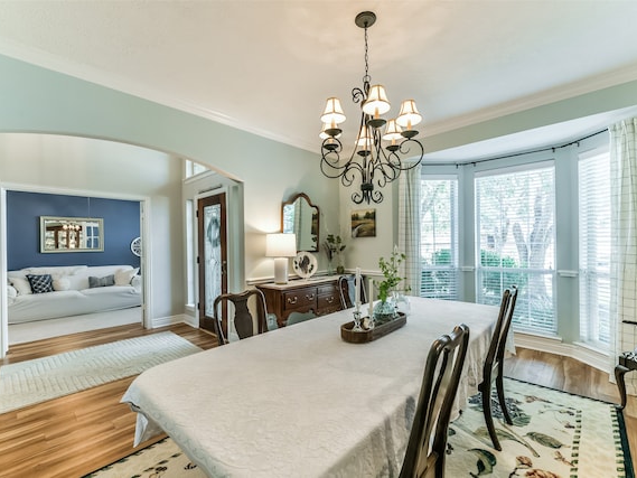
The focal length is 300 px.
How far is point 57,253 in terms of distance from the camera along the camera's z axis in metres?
7.03

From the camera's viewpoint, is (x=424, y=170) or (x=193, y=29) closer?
(x=193, y=29)

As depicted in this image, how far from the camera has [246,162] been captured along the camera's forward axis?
3535 millimetres

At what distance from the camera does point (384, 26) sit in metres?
1.93

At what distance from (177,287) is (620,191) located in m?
6.02

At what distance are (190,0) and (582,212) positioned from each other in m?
4.22

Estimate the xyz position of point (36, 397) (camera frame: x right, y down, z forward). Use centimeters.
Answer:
(-257, 145, 271)

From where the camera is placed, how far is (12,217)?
654cm

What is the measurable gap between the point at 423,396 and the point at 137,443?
1.20m

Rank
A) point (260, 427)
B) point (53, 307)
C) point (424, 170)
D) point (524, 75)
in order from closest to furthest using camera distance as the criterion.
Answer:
point (260, 427)
point (524, 75)
point (424, 170)
point (53, 307)

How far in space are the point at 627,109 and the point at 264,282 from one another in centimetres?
389

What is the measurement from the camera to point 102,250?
24.9 feet

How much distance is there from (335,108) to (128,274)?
7.27 m

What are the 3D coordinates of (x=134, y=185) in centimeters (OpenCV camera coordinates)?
(-308, -90, 497)

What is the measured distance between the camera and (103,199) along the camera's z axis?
7512mm

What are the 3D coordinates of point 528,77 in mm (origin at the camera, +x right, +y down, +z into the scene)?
(1842, -1411, 2593)

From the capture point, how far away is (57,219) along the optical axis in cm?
697

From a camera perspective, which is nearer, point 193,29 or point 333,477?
point 333,477

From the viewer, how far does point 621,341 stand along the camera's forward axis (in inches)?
106

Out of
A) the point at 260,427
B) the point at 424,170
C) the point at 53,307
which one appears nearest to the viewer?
the point at 260,427

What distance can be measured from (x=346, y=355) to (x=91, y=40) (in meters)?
2.70

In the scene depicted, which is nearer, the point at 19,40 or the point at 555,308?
the point at 19,40

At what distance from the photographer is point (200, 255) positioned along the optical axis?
15.8ft
